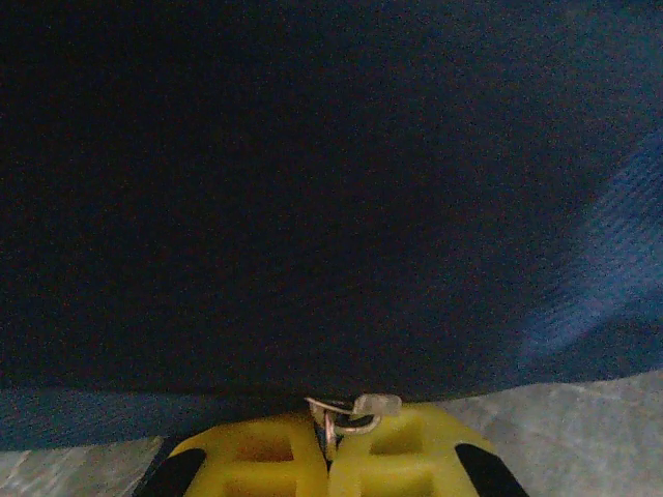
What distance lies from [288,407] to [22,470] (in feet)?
0.225

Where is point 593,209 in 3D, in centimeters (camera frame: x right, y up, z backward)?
(6.4, 1.0, -9.7)

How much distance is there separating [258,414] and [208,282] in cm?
2.9

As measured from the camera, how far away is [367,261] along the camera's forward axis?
9.1 centimetres

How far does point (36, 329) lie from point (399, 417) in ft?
0.243

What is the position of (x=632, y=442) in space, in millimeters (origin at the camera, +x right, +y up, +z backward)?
(71, -45, -93)

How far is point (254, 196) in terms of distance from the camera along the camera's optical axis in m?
0.085

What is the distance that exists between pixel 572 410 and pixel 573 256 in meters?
0.038

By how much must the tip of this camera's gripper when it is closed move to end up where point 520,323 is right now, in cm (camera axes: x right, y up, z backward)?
(4.8, 1.6, -1.0)

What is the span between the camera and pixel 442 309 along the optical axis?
0.097 meters

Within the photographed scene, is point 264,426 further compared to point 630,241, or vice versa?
point 630,241

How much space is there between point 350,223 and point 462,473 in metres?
0.051

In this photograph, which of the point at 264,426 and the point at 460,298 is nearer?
the point at 264,426

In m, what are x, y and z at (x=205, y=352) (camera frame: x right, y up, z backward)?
(-0.026, -0.022, -0.088)

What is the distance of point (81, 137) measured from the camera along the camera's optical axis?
80 millimetres

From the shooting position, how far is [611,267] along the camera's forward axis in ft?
0.331

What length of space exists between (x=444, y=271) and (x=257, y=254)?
0.142 ft

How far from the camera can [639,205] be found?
0.315ft

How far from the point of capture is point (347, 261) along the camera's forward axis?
9.0 cm

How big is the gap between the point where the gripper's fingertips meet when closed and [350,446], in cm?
2.9

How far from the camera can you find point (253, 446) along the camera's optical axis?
2.80 inches

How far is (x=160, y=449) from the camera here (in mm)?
93

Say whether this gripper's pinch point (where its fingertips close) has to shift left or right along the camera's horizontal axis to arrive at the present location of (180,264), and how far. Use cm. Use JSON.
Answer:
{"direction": "left", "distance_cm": 3.2}

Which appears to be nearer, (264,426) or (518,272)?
(264,426)
